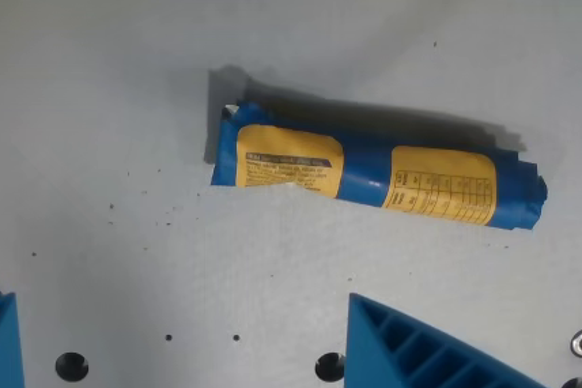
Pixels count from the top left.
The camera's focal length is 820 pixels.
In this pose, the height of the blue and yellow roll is 0.035 meters.
